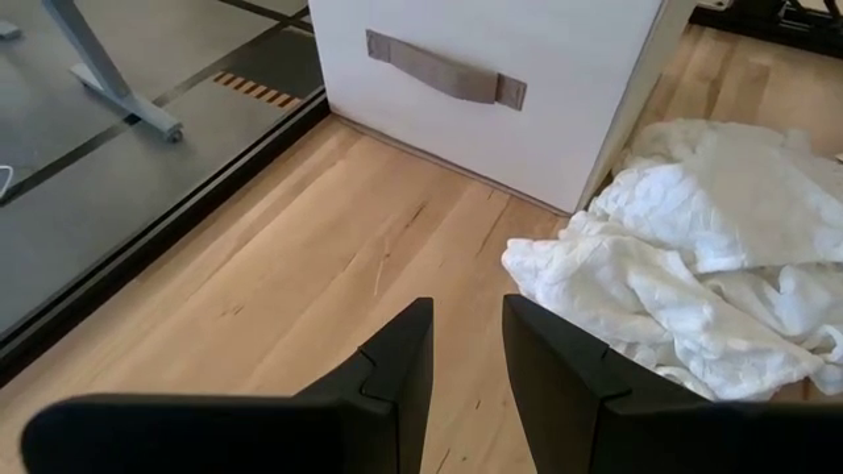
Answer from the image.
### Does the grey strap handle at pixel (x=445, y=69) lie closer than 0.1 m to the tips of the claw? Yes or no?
no

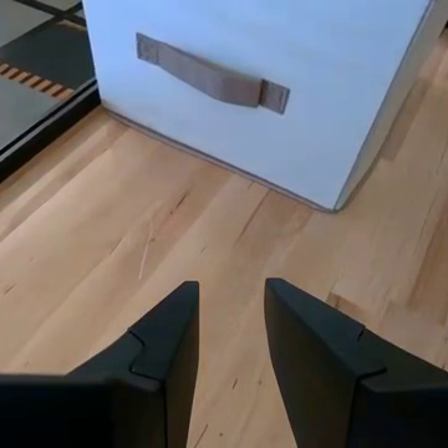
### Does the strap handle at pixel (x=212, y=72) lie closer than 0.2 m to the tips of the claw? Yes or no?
no

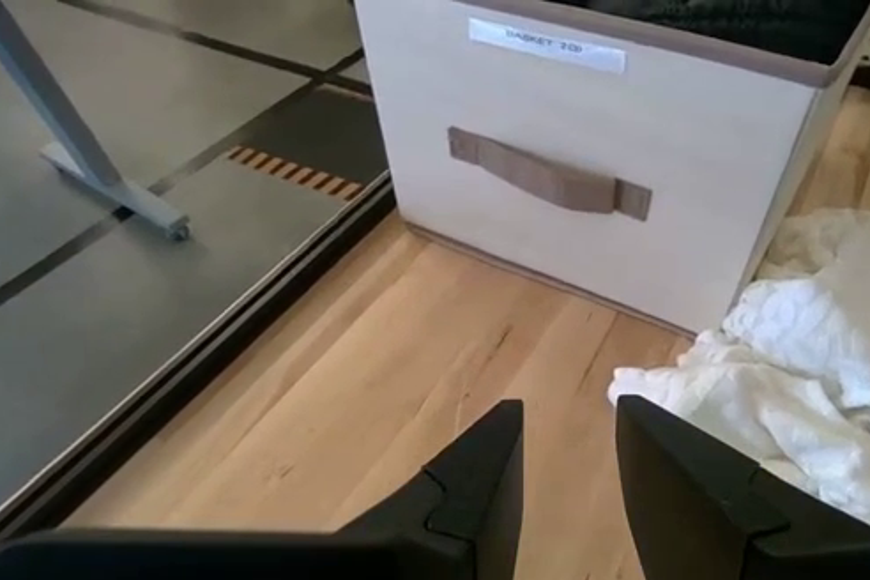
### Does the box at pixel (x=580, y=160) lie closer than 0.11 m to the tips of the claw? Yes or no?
no

